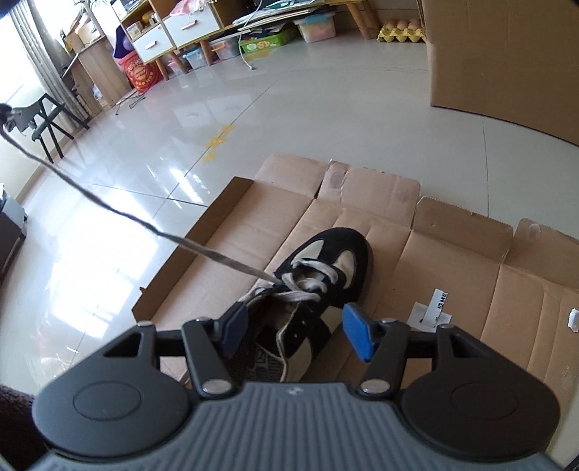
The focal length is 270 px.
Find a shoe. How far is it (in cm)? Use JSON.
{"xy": [294, 314], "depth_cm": 21.7}
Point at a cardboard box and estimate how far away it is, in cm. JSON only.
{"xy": [487, 71], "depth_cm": 32.9}
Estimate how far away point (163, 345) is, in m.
0.08
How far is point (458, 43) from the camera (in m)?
0.32
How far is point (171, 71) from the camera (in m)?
1.43
